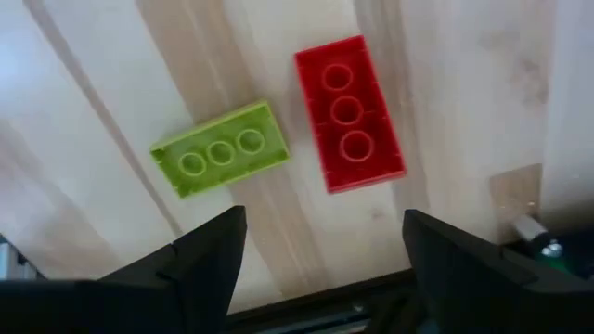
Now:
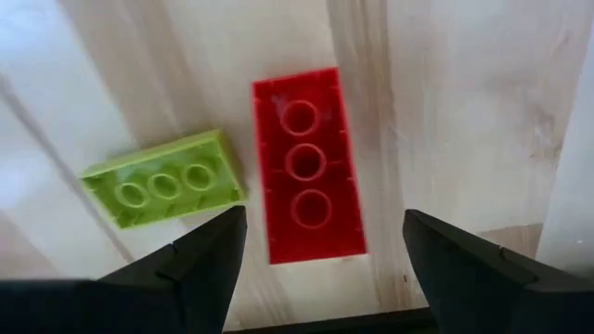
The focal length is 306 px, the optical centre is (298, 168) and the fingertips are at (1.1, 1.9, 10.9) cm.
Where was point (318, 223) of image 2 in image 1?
[363, 156]
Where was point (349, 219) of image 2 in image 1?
[388, 149]
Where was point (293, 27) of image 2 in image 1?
[324, 6]
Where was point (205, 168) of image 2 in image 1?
[256, 132]
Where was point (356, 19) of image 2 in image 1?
out of view
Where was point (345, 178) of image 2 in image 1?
[381, 118]
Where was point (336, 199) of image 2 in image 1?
[375, 136]
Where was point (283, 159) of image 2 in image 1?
[328, 109]
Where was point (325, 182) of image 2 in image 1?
[364, 124]
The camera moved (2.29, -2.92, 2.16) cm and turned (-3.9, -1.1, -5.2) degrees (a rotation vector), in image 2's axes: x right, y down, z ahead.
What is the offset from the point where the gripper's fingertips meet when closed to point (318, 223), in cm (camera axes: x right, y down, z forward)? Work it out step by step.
In image 1: (363, 156)
Lens distortion: small
With the camera's turn undone = (363, 156) rotated by (3.9, 1.1, 5.2) degrees = (371, 141)
Shift in y = 141 - 223 = -82 px
Pixels from centre = 141 - 168 = -27 px
Depth = (focal length * move down - pixels from centre * move ahead) / shift = (306 * (-2.92) - (-27) * 2.16) / (-82) = (-893.52 - (-58.32)) / (-82) = -835.2 / (-82) = 10.2 cm
Right of the camera = (x - centre x) * depth / focal length = (318 - 298) * 10.2 / 306 = 0.7 cm
Down from the camera = (y - centre y) * depth / focal length = (223 - 168) * 10.2 / 306 = 1.8 cm
Offset = (right, down, depth) - fingertips = (0.7, 1.8, 10.2) - (1.1, 1.9, 10.9) = (-0.4, -0.1, -0.7) cm
Would closing now pinch that exact spot? yes
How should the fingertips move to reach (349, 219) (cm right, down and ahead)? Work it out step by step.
In image 1: (388, 149)
Lens distortion: small
With the camera's turn undone = (388, 149) rotated by (3.9, 1.1, 5.2) degrees = (397, 136)
Shift in y = 136 - 219 = -83 px
Pixels from centre = 136 - 168 = -32 px
Depth = (focal length * move down - pixels from centre * move ahead) / shift = (306 * (-2.92) - (-32) * 2.16) / (-83) = (-893.52 - (-69.12)) / (-83) = -824.4 / (-83) = 9.9 cm
Right of the camera = (x - centre x) * depth / focal length = (349 - 298) * 9.9 / 306 = 1.7 cm
Down from the camera = (y - centre y) * depth / focal length = (219 - 168) * 9.9 / 306 = 1.7 cm
Offset = (right, down, depth) - fingertips = (1.7, 1.7, 9.9) - (1.1, 1.9, 10.9) = (0.6, -0.2, -1.0) cm
Would closing now pinch that exact spot? yes
